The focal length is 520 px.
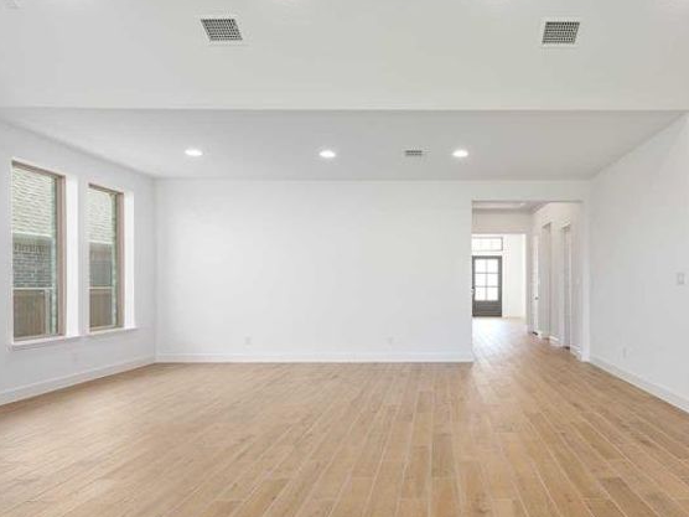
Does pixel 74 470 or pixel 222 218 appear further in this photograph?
pixel 222 218

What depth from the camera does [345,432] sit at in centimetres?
416

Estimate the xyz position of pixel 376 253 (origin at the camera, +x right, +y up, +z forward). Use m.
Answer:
(0.55, 0.06, 8.03)

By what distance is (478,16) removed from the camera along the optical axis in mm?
3944

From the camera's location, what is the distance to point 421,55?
172 inches

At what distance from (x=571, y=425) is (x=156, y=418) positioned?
361 cm

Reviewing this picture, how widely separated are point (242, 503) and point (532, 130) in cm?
433

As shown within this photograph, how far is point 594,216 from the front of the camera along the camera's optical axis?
715 centimetres

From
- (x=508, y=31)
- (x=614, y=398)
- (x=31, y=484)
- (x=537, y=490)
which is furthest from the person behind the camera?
(x=614, y=398)

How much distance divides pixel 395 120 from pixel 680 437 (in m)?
3.79

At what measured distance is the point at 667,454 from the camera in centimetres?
317

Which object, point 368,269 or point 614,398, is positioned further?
point 368,269

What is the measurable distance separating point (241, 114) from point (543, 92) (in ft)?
9.25

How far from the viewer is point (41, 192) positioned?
21.7 feet

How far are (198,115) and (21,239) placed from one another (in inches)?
97.3

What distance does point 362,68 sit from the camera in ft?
15.0

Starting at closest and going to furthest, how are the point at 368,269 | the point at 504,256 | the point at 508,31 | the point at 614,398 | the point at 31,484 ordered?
the point at 31,484 < the point at 508,31 < the point at 614,398 < the point at 368,269 < the point at 504,256

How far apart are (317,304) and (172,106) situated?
12.4 feet

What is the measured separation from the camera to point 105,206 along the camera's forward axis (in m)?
7.78

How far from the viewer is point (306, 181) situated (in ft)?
26.9

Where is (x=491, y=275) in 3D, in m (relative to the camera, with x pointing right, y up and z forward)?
(5.23, -0.62, 17.61)

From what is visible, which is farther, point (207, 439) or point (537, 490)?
point (207, 439)

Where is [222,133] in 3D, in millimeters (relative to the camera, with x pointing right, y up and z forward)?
(-1219, 1305, 5990)
